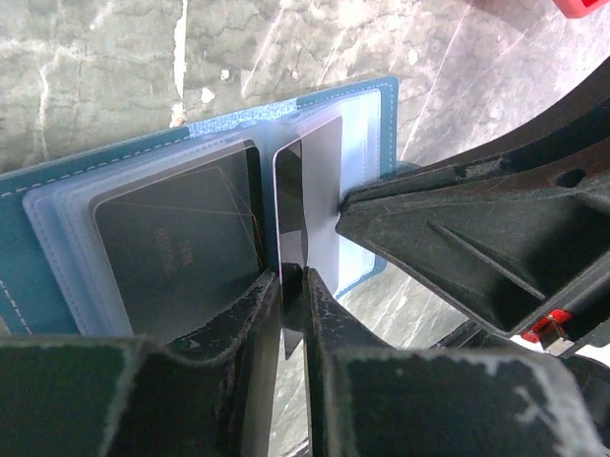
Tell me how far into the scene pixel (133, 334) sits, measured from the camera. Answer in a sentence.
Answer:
Relative to the camera, pixel (133, 334) sits at a depth of 11.3 cm.
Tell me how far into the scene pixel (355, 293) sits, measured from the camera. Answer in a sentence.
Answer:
Relative to the camera, pixel (355, 293) sits at a depth of 21.8 cm.
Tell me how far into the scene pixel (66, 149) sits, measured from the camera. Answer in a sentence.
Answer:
Relative to the camera, pixel (66, 149) sits at a depth of 9.4 cm.
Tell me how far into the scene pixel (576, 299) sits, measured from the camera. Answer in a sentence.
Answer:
Relative to the camera, pixel (576, 299) sits at a depth of 13.7 cm.
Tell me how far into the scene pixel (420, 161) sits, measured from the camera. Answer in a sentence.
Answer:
Relative to the camera, pixel (420, 161) sits at a depth of 22.0 cm.
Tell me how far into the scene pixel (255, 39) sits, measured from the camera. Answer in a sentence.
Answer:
Relative to the camera, pixel (255, 39) sits at a depth of 12.0 cm.
